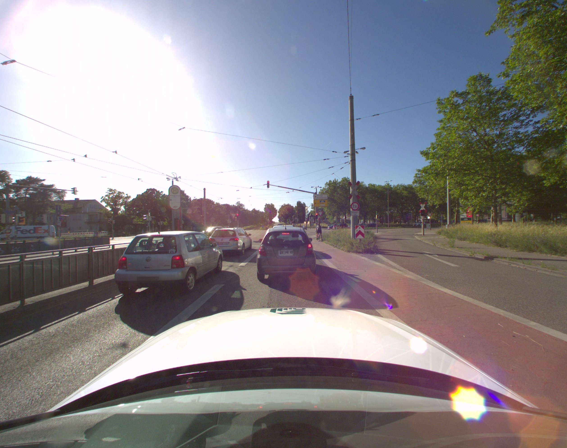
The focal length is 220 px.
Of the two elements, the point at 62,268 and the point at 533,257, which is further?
the point at 533,257

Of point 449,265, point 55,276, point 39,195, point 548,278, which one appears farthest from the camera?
point 39,195

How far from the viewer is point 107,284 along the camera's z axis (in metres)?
5.70

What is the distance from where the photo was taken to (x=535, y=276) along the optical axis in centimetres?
621

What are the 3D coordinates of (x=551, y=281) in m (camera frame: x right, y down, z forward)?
(7.09, 1.50, 5.72)

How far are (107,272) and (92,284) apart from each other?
66cm

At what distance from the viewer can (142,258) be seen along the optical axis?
15.8 feet

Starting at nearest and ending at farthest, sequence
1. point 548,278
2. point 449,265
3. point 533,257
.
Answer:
point 548,278 < point 449,265 < point 533,257

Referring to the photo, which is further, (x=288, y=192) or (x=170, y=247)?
(x=288, y=192)

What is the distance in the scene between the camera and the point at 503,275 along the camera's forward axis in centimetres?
642

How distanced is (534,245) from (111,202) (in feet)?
263

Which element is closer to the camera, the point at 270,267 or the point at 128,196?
the point at 270,267

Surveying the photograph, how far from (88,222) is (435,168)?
83.9m

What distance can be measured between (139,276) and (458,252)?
1430 cm

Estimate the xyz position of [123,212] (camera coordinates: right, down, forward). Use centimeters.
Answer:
(-4601, -313, 6309)

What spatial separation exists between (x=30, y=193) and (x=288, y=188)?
243ft

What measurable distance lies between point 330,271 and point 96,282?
6.71 m

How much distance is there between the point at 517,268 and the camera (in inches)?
291

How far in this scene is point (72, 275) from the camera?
5163 millimetres

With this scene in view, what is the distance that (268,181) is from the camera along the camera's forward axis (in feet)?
88.2

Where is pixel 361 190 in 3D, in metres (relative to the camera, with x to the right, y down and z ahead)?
(28.03, -11.82, 77.66)

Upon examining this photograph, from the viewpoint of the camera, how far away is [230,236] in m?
11.2

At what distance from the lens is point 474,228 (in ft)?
61.4
